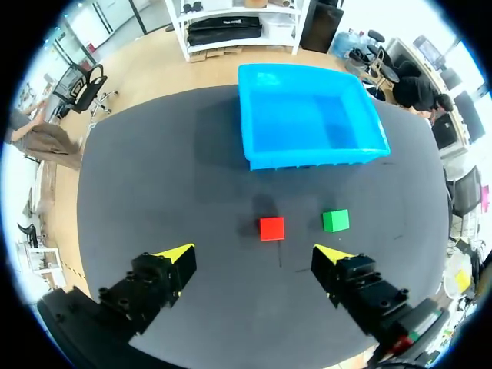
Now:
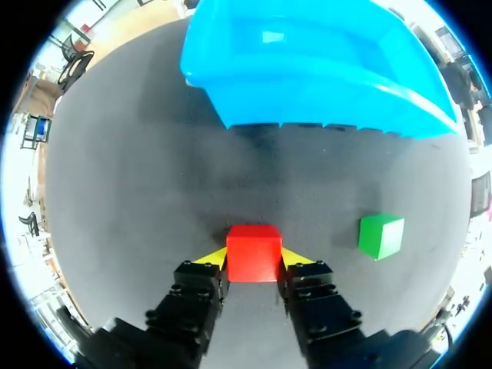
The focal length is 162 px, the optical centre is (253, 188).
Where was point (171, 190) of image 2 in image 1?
[220, 202]
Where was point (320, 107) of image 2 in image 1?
[292, 161]
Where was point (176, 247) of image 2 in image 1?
[222, 233]
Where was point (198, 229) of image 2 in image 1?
[236, 221]
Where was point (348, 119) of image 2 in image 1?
[309, 163]
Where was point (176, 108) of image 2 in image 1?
[220, 158]
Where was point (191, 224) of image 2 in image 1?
[232, 219]
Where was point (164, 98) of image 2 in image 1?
[212, 151]
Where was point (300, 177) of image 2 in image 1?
[286, 194]
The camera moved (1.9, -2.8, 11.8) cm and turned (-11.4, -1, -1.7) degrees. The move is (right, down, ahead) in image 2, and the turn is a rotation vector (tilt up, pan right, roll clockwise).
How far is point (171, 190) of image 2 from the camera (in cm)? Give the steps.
Match in image 1: (220, 202)
Lens distortion: too large to triangulate
Depth ~ 10.9 cm
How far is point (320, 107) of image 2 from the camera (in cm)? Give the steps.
Match in image 1: (292, 161)
Lens distortion: too large to triangulate
Depth ~ 7.6 cm
